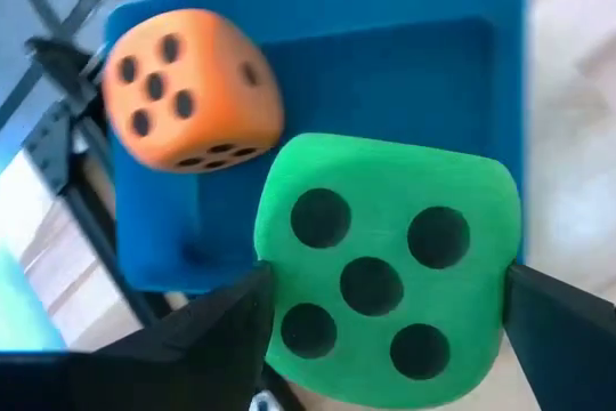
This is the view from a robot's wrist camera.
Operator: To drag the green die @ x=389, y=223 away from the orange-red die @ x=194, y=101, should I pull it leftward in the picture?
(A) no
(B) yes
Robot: (A)
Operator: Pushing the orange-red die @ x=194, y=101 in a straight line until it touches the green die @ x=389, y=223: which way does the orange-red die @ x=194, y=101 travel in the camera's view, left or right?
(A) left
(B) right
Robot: (B)
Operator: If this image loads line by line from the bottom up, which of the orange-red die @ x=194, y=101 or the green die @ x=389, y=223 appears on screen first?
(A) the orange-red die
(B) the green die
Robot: (B)
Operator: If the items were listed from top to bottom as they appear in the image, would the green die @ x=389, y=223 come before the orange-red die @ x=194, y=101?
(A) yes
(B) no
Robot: (B)
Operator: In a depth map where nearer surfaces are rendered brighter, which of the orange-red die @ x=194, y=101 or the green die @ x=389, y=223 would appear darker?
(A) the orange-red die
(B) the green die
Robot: (A)
